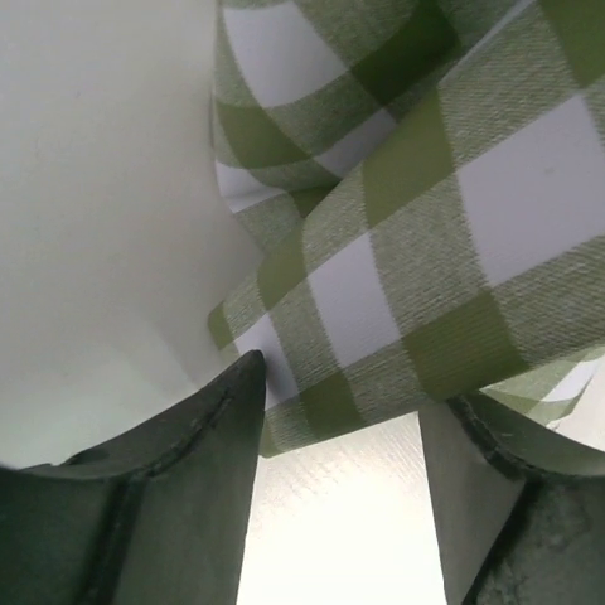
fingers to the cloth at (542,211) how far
83 mm.
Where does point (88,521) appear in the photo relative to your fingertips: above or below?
Below.
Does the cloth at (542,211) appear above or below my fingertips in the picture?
Above.
